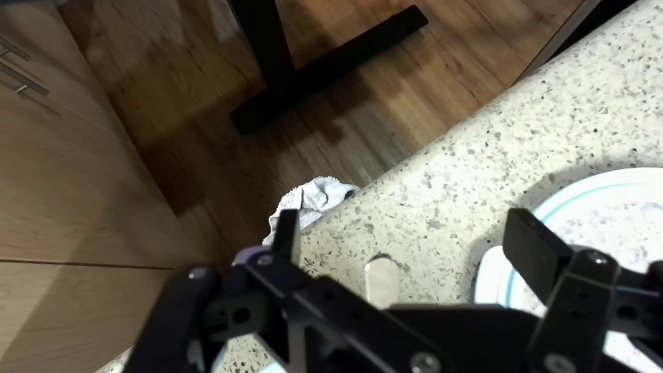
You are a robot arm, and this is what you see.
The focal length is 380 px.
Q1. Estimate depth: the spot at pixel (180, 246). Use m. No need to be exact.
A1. 0.91m

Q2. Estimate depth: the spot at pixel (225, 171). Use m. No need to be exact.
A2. 1.17m

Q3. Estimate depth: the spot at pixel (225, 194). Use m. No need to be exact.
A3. 1.15m

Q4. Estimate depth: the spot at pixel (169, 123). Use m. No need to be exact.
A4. 1.22m

